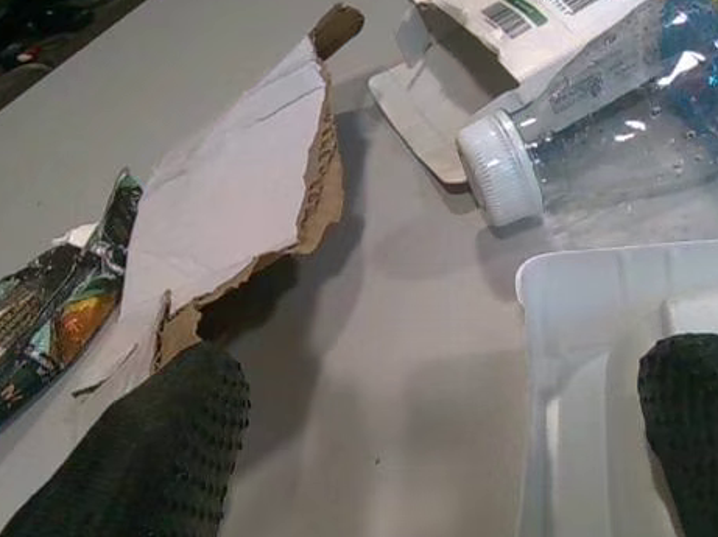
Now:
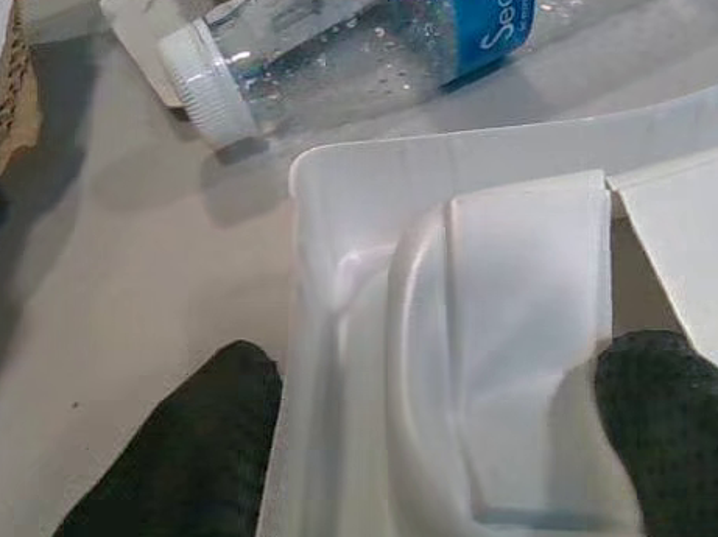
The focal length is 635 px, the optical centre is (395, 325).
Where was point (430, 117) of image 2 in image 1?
[712, 198]
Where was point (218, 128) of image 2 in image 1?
[508, 207]
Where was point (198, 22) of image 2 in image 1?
[498, 112]
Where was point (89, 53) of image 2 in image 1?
[358, 127]
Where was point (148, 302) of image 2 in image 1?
[436, 368]
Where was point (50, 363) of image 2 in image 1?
[349, 417]
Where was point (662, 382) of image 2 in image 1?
on the gripper
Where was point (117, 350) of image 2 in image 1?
[410, 412]
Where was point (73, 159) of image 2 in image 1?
[355, 227]
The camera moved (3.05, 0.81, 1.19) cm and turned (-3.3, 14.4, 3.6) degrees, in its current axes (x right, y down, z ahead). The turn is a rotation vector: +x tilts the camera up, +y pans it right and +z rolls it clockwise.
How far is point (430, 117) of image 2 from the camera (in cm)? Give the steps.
In image 1: (712, 198)
Lens distortion: small
Corrected for the turn = (712, 198) rotated by (3.3, -14.4, -3.6) degrees = (526, 158)
Disparity in x = 526 − 430 = 96 px
Pixels from centre = 526 − 395 = 131 px
Depth = (focal length × move right − pixels from centre × move ahead) ÷ disparity = (635 × 3.05 − 131 × 1.19) ÷ 96 = (1936.75 − 155.89) ÷ 96 = 1780.86 ÷ 96 = 18.6 cm
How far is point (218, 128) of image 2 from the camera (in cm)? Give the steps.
In image 1: (508, 207)
Lens distortion: small
Corrected for the turn = (508, 207) rotated by (3.3, -14.4, -3.6) degrees = (339, 168)
Disparity in x = 339 − 218 = 121 px
Pixels from centre = 339 − 395 = -56 px
Depth = (focal length × move right − pixels from centre × move ahead) ÷ disparity = (635 × 3.05 − (-56) × 1.19) ÷ 121 = (1936.75 − (-66.64)) ÷ 121 = 2003.39 ÷ 121 = 16.6 cm
